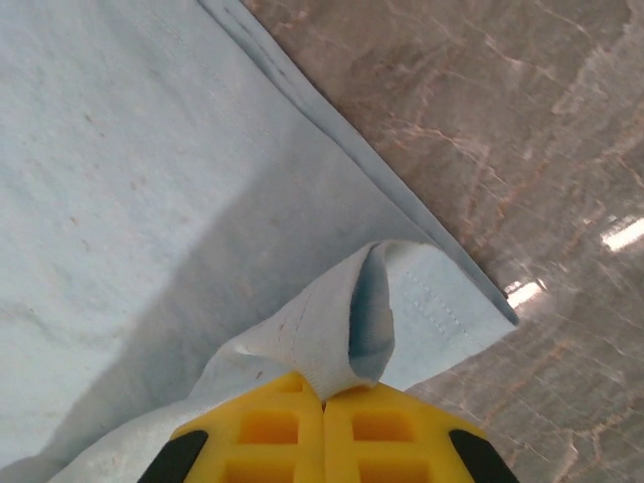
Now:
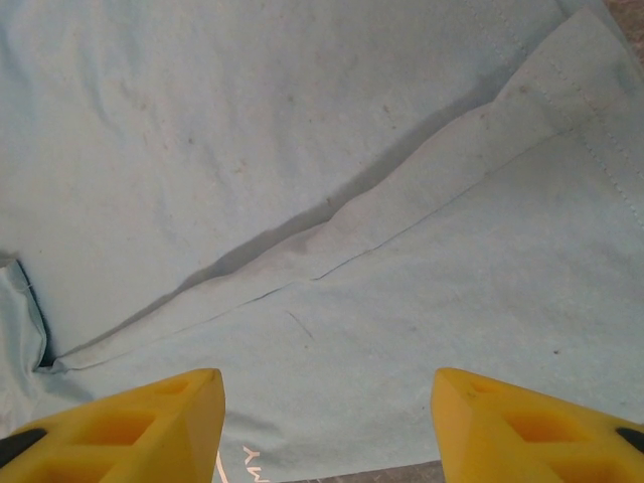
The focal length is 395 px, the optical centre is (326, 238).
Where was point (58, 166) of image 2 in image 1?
out of view
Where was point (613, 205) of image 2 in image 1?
[428, 259]
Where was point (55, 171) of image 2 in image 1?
out of view
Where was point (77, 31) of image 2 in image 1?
out of view
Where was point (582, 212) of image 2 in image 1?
[407, 271]
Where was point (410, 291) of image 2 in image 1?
hidden
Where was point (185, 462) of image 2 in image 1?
on the gripper
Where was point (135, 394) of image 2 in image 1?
on the gripper
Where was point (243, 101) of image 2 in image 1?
[72, 249]
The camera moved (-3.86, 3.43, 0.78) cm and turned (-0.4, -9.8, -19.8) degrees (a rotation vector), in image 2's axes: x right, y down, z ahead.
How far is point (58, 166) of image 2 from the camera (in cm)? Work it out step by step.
Match in image 1: out of view, so can't triangulate
Depth ~ 26.0 cm
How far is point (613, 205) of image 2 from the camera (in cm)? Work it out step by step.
Match in image 1: (428, 259)
Lens distortion: small
Without the rotation = (428, 259) rotated by (0.4, 9.8, 19.8) degrees = (489, 305)
Shift in x = 489 - 613 = -124 px
Pixels from centre = 489 - 326 = 163 px
Depth = (focal length * move right - pixels from centre * move ahead) / shift = (395 * (-3.86) - 163 * 0.78) / (-124) = (-1524.7 - 127.14) / (-124) = -1651.84 / (-124) = 13.3 cm
